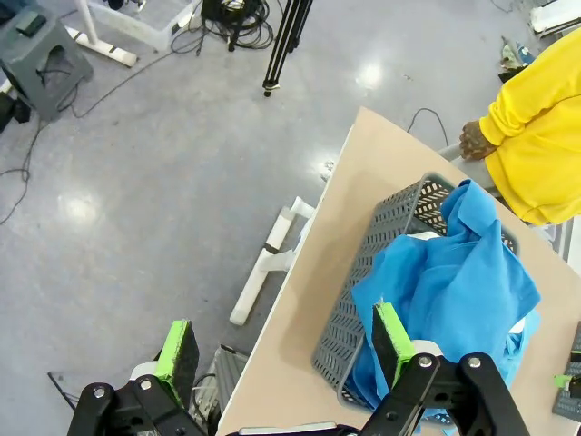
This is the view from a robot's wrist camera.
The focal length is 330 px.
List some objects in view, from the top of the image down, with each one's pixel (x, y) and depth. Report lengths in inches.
- gray plastic basket: [415, 209]; 14.8 in
- blue cloth: [464, 292]; 10.1 in

